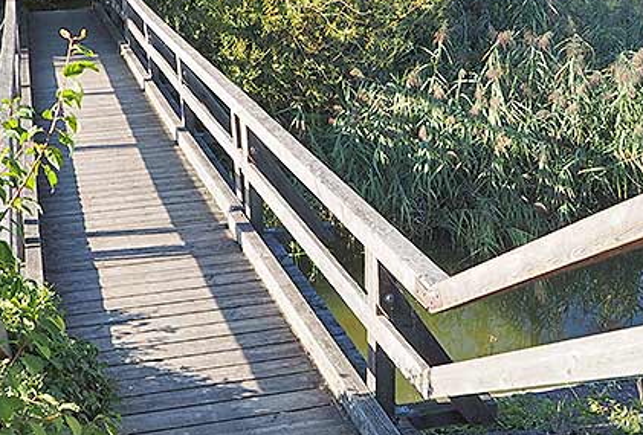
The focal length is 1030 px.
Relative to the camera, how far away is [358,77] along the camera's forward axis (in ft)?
34.5

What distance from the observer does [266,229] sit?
6326 millimetres

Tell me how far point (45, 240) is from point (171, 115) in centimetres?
280

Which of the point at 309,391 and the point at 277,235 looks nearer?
the point at 309,391

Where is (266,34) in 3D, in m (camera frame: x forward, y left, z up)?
(10.88, 0.59, 1.95)

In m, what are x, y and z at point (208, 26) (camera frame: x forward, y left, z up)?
(11.45, 1.27, 2.14)

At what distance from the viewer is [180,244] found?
20.5 ft

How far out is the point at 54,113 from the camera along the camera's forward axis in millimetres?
2681

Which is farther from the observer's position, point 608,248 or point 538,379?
point 538,379

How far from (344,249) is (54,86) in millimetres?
3792

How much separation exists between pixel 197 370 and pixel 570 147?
239 inches

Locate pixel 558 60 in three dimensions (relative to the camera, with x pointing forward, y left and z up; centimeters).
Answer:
(1110, -256, 171)

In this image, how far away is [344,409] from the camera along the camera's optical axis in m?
4.35

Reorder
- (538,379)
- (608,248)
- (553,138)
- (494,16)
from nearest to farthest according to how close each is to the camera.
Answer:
(608,248) < (538,379) < (553,138) < (494,16)

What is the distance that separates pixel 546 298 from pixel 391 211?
1.79 m

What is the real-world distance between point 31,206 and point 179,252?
2.84 metres

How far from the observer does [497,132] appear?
31.1 feet

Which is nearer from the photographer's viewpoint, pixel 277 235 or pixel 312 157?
pixel 312 157

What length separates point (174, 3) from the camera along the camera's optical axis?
43.2 ft

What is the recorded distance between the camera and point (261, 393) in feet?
15.1

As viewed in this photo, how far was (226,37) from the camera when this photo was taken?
1102 centimetres

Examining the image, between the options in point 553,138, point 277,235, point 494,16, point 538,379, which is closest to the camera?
point 538,379

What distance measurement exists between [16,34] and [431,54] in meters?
4.29
